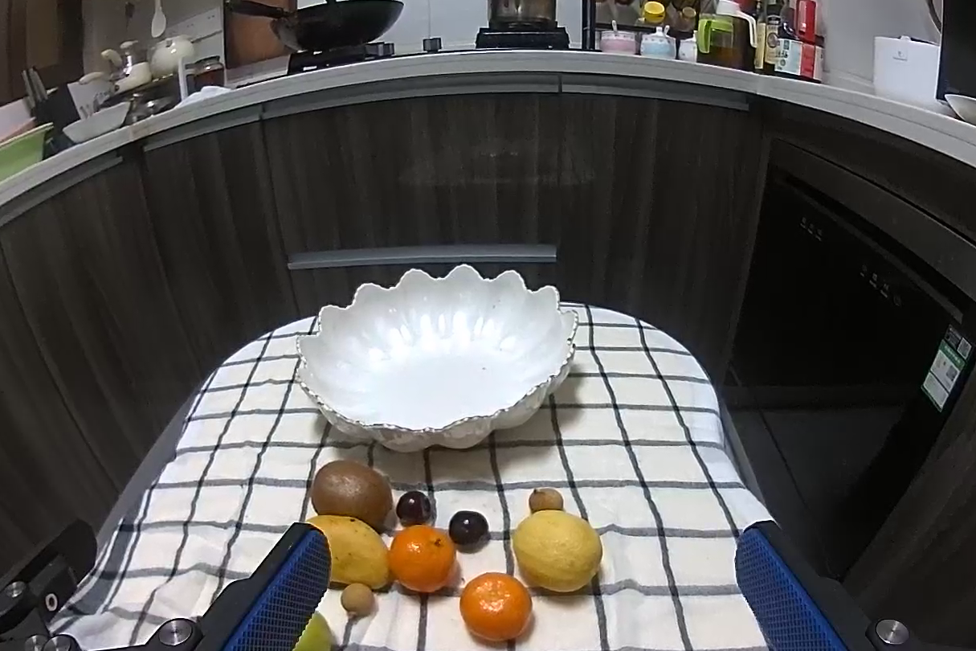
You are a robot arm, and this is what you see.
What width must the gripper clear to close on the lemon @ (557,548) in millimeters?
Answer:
Side to side, the width of the lemon @ (557,548) is about 61 millimeters.
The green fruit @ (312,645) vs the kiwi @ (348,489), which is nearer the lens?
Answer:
In the depth comparison of the green fruit @ (312,645) and the kiwi @ (348,489), the closer one is the green fruit.
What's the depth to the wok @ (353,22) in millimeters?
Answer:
The estimated depth of the wok @ (353,22) from the camera is 838 millimeters.
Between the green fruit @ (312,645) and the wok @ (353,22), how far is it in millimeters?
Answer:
The vector from the wok @ (353,22) to the green fruit @ (312,645) has a length of 1157 millimeters.
